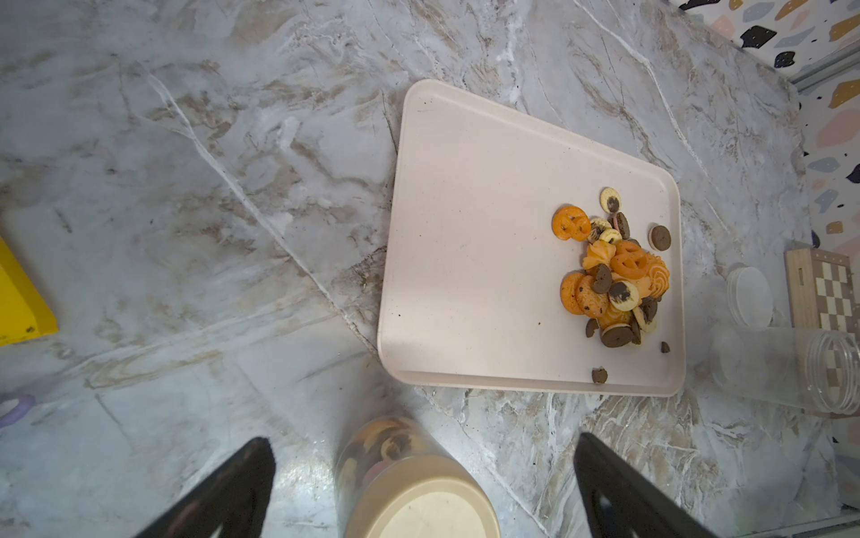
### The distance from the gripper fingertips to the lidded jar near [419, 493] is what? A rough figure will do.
7 centimetres.

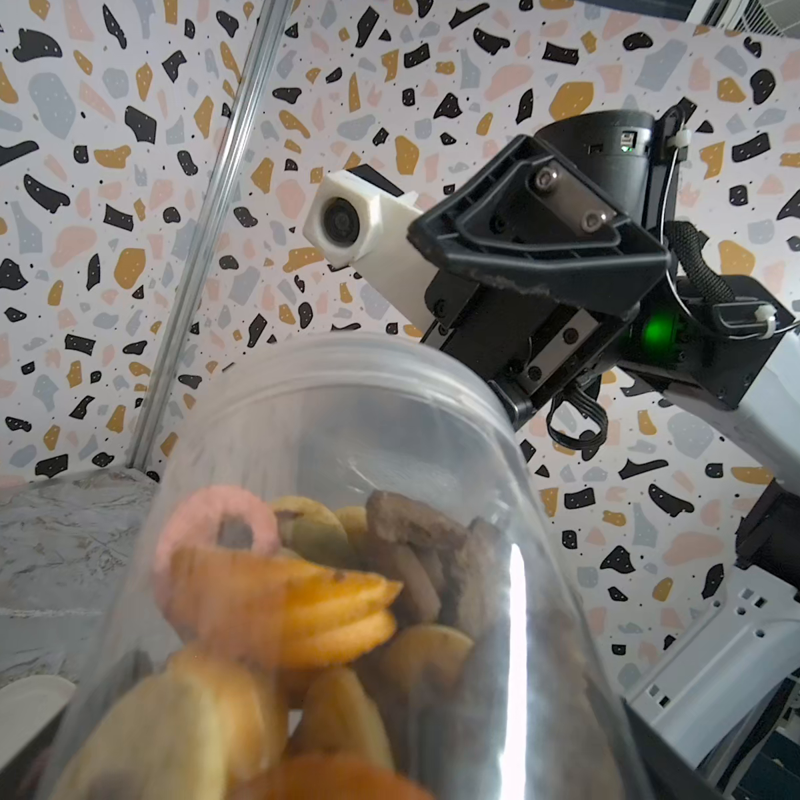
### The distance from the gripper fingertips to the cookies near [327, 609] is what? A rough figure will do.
5 centimetres.

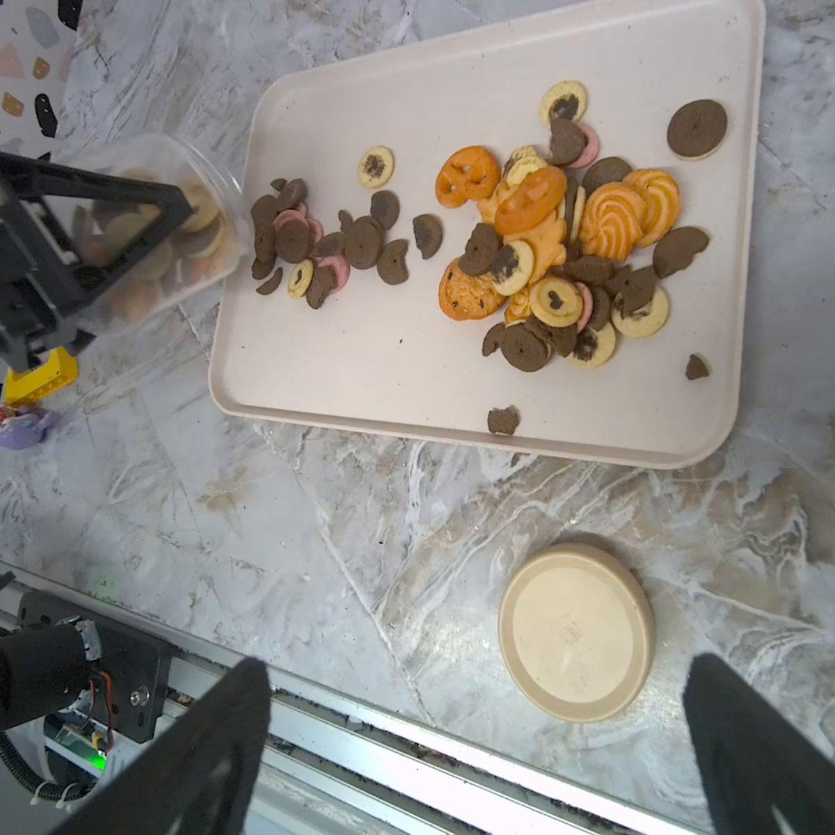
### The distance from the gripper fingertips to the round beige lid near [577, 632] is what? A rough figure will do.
17 centimetres.

